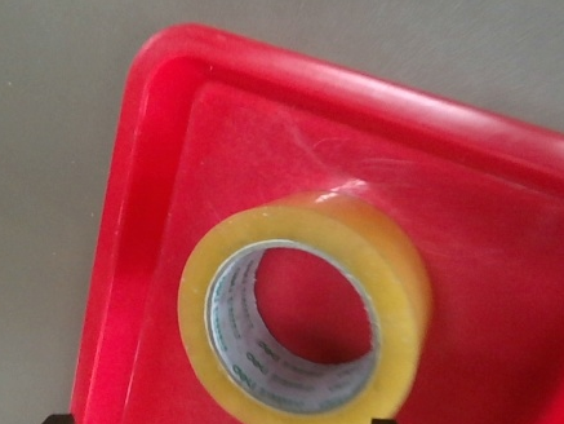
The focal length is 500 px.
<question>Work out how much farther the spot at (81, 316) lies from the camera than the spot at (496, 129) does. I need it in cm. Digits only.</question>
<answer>13.9</answer>
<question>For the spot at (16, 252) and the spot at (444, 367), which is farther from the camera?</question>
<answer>spot at (16, 252)</answer>
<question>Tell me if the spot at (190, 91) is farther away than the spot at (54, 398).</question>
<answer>no</answer>
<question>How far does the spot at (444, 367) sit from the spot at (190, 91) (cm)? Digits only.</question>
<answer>18.7</answer>
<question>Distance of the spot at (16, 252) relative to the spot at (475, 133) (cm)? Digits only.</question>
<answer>30.5</answer>
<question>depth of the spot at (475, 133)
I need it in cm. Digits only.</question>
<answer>19.3</answer>
